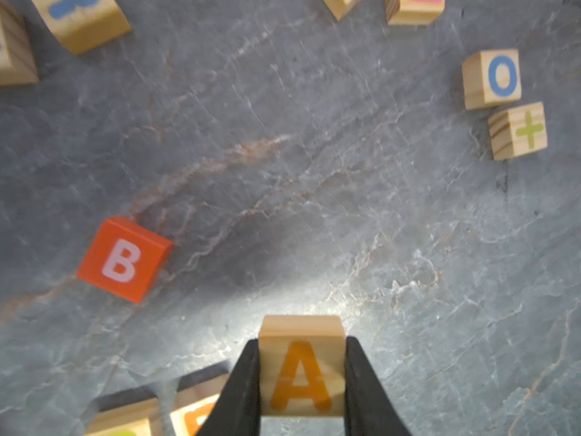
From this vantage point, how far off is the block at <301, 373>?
8 centimeters
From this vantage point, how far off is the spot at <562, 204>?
18 centimeters
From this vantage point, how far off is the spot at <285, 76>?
14 centimeters
